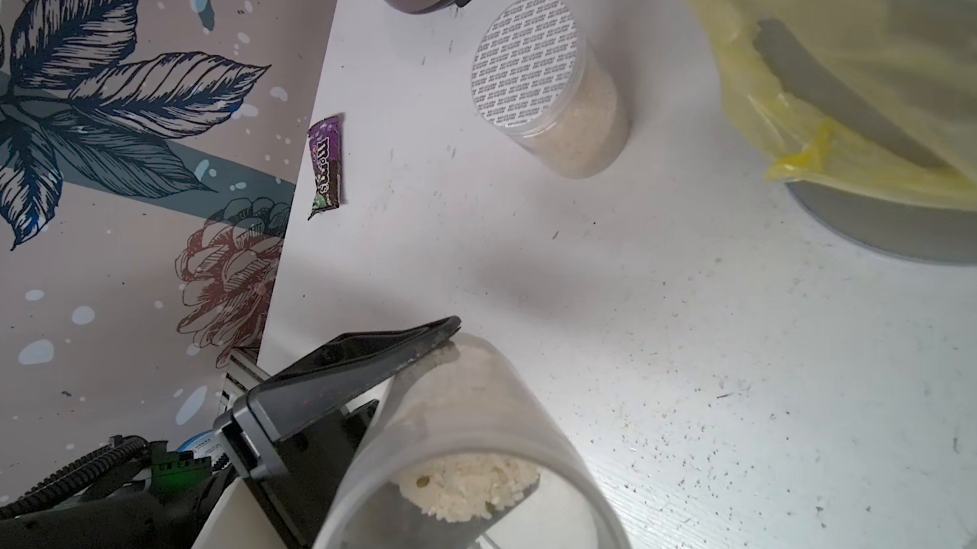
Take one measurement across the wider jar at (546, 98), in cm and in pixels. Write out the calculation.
True size: about 13.7 cm
Edges: (498, 18), (593, 174)
Apparent size = sqrt((593 - 498)^2 + (174 - 18)^2) = 183 px
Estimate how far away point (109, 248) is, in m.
0.56
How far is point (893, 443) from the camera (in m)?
0.28
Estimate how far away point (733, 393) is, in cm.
32.6
